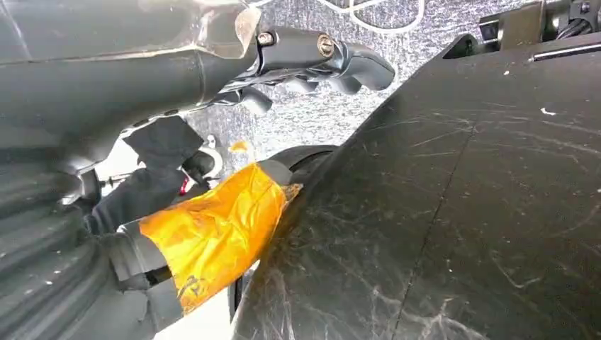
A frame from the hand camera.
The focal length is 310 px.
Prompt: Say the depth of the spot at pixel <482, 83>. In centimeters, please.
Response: 10.7 cm

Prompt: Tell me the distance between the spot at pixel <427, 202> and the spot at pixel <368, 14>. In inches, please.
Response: 24.9 in

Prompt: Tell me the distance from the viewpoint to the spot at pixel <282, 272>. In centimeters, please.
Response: 7.9 cm

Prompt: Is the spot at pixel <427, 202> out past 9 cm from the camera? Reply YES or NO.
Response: NO

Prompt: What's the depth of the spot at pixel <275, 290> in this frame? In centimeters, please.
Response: 7.7 cm

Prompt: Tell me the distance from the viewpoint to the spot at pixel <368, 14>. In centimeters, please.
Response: 60.7 cm

